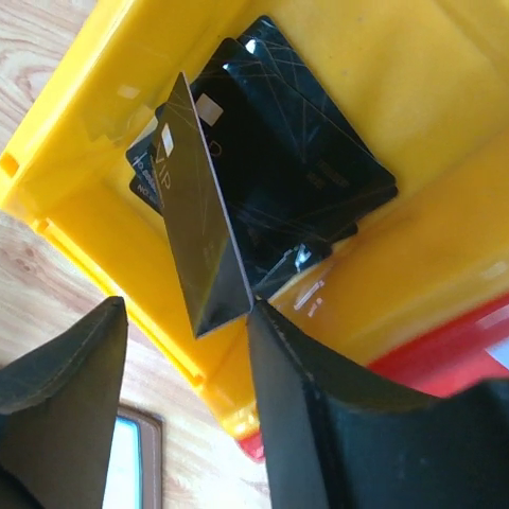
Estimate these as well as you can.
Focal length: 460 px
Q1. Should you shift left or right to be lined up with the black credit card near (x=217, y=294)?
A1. right

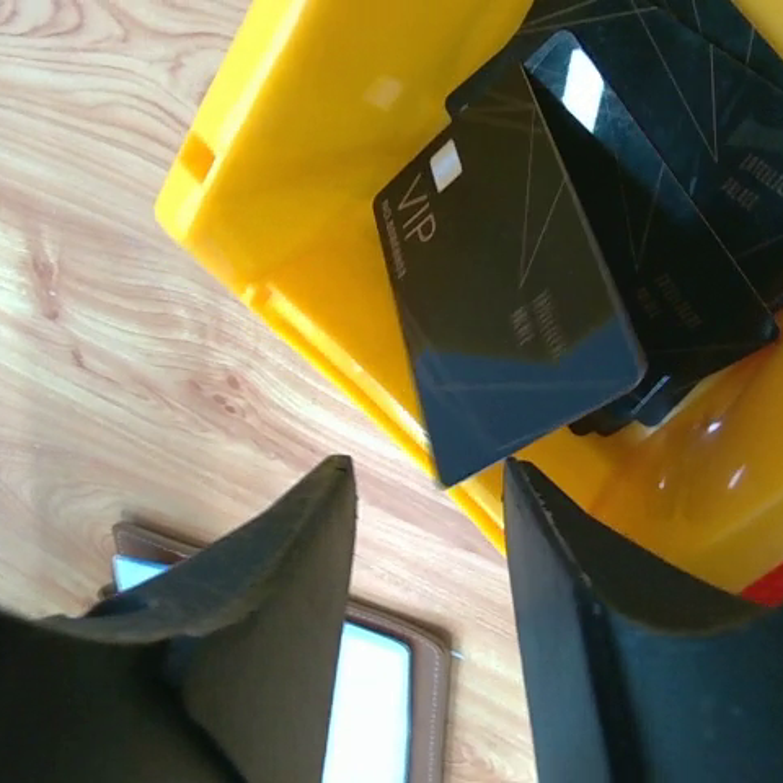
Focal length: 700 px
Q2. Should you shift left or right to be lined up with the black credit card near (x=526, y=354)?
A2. right

